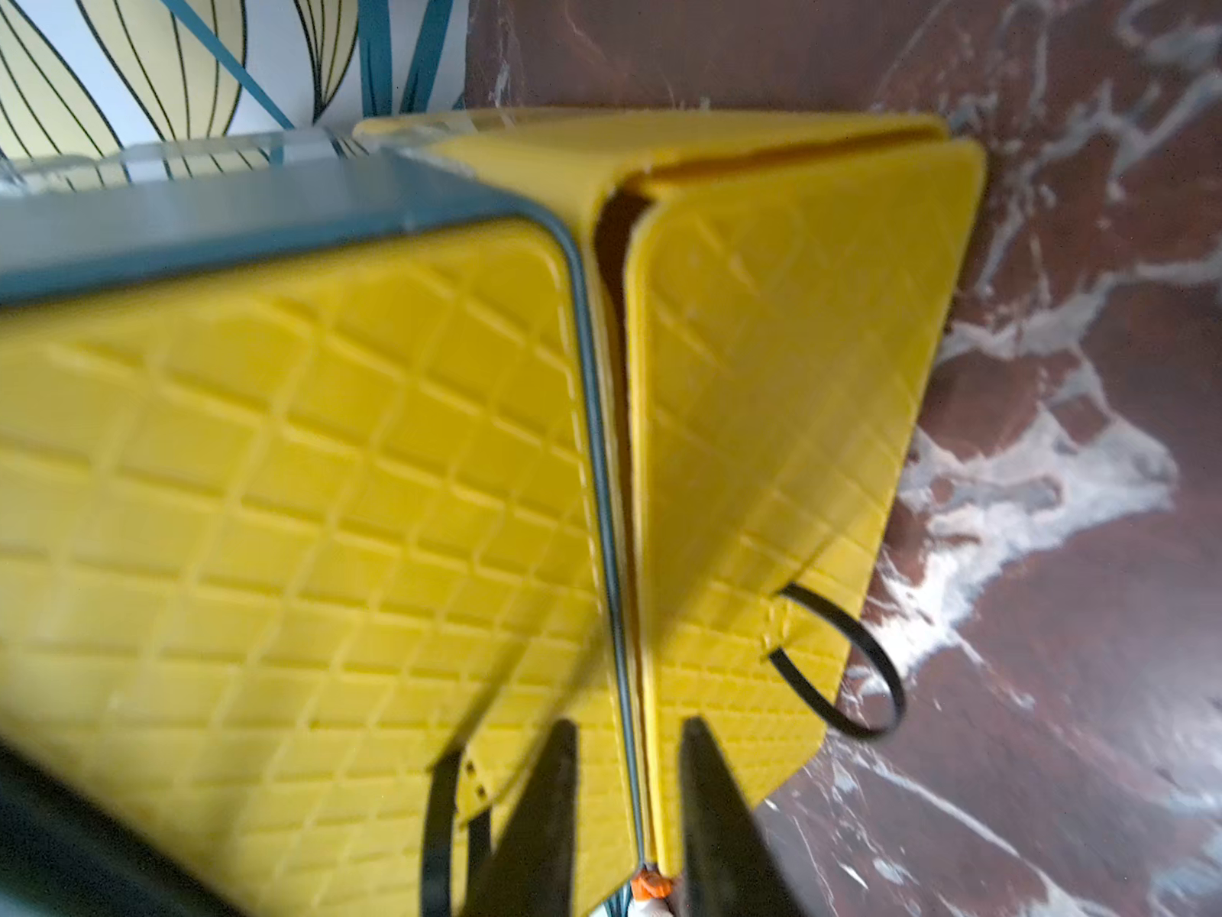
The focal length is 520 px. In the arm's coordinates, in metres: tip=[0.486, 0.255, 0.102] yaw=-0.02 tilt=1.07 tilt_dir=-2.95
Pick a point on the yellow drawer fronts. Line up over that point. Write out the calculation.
Yellow drawer fronts: pixel (301, 477)
Spot straight below the gripper: (835, 619)
Error right in the image ≈ -0.017 m
Error up in the image ≈ 0.061 m
Image right, in the arm's axes = (cos(yaw), sin(yaw)) = (cos(-0.02), sin(-0.02)) = (1.000, -0.020)
Image up, in the arm's axes = (-sin(yaw), cos(yaw)) = (0.020, 1.000)
Move = error right * image right + error up * image up = -0.017 * (1.000, -0.020) + 0.061 * (0.020, 1.000) = (-0.016, 0.061) m
Target = tip + move = (0.486, 0.255) + (-0.016, 0.061) = (0.470, 0.316) m
Distance to move = sqrt((-0.016)^2 + 0.061^2) = 0.063 m
Lined up already (within 0.02 m)? 0.063 >= 0.02, so no
